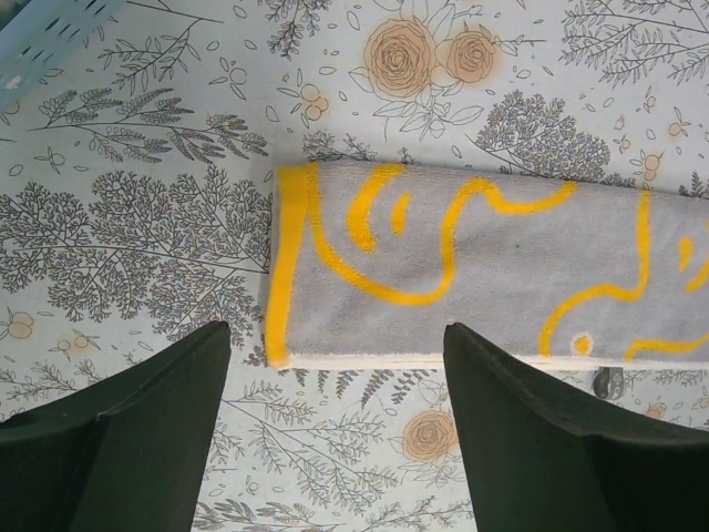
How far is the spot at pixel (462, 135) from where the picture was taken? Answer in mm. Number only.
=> 272
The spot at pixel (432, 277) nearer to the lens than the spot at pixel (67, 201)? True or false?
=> False.
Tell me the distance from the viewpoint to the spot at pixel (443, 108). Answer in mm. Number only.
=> 266
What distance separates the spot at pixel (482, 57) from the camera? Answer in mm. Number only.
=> 263
